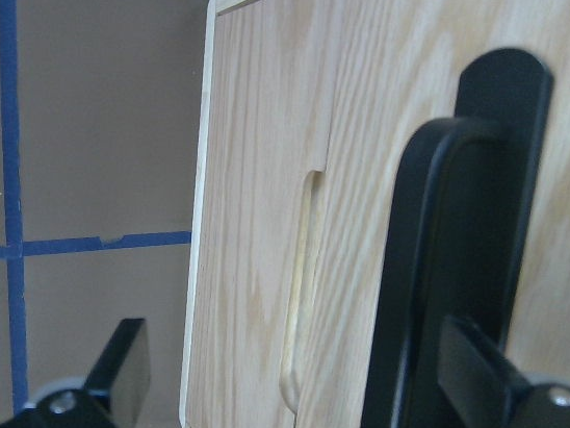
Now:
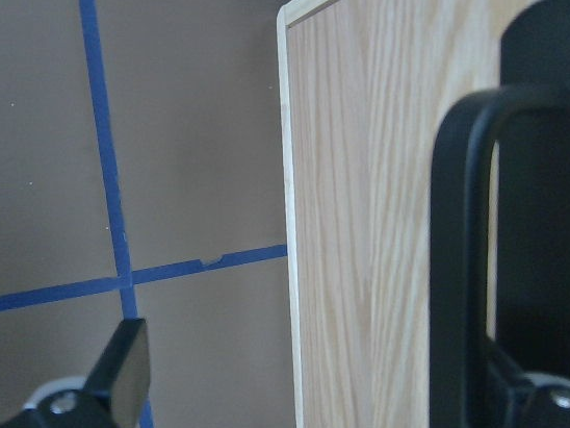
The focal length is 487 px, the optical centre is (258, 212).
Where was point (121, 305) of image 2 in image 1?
[6, 276]
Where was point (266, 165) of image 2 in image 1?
[180, 150]
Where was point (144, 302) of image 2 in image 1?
[32, 275]
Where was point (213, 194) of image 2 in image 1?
[121, 172]
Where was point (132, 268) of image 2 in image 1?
[24, 238]
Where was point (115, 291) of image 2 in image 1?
[2, 260]
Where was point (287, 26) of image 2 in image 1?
[217, 14]
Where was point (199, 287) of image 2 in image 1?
[94, 265]
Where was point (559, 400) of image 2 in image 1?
on the gripper
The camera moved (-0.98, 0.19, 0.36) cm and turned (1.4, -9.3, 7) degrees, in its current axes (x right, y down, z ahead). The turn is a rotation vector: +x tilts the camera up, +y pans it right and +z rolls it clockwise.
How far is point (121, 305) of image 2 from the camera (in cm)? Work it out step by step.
In image 1: (6, 276)
Lens distortion: small
With the camera's turn undone = (6, 276) rotated by (-1.4, 9.3, -7) degrees = (108, 307)
Shift in x = 108 - 121 = -13 px
Pixels from centre = 108 - 258 = -150 px
Depth = (focal length * move right - pixels from centre * move ahead) / shift = (487 * (-0.98) - (-150) * 0.36) / (-13) = (-477.26 - (-54)) / (-13) = -423.26 / (-13) = 32.6 cm
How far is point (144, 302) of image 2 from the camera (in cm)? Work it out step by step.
In image 1: (32, 275)
Lens distortion: small
With the camera's turn undone = (32, 275) rotated by (-1.4, 9.3, -7) degrees = (131, 304)
Shift in x = 131 - 144 = -13 px
Pixels from centre = 131 - 258 = -127 px
Depth = (focal length * move right - pixels from centre * move ahead) / shift = (487 * (-0.98) - (-127) * 0.36) / (-13) = (-477.26 - (-45.72)) / (-13) = -431.54 / (-13) = 33.2 cm
